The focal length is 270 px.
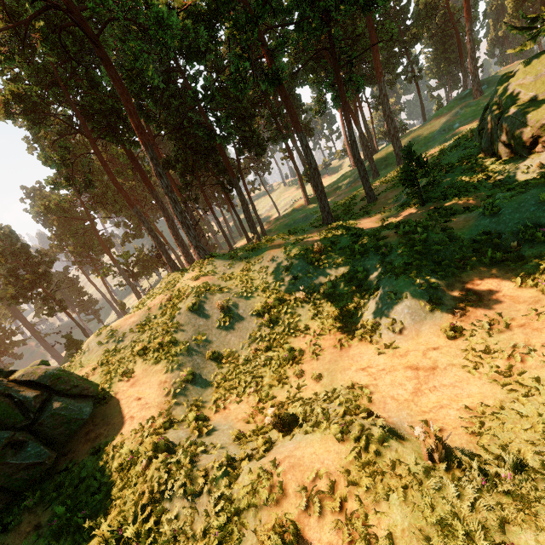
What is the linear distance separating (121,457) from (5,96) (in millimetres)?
29264

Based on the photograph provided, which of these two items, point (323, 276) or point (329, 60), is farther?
point (329, 60)

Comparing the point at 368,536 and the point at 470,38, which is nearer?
the point at 368,536

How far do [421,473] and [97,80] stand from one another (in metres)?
32.6

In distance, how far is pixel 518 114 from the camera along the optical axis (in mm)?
12977

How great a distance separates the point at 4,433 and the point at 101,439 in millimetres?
2665

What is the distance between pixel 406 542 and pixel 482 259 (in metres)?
8.95

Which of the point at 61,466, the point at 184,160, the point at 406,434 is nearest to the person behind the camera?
the point at 406,434

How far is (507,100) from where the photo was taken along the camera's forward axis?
1393cm

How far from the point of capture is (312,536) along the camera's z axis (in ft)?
15.9

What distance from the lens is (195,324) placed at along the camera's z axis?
1365 cm

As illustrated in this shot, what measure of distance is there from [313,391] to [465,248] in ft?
26.0

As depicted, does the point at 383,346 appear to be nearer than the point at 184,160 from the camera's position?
Yes

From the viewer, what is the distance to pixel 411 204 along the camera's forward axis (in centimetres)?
1717

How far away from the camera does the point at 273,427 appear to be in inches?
294

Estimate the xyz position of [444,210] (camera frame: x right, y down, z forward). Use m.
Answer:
(8.74, -3.13, 13.81)

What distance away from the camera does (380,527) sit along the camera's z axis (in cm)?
450

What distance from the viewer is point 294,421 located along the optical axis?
24.8ft

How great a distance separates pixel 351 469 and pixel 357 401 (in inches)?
80.2

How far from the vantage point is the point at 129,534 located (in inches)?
236

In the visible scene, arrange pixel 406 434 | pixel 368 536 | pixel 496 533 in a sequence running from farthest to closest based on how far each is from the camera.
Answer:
pixel 406 434 > pixel 368 536 > pixel 496 533

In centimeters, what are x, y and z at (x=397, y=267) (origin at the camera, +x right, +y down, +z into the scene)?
(477, -18, 1042)

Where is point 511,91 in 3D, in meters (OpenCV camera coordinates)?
(12.28, -9.30, 14.01)
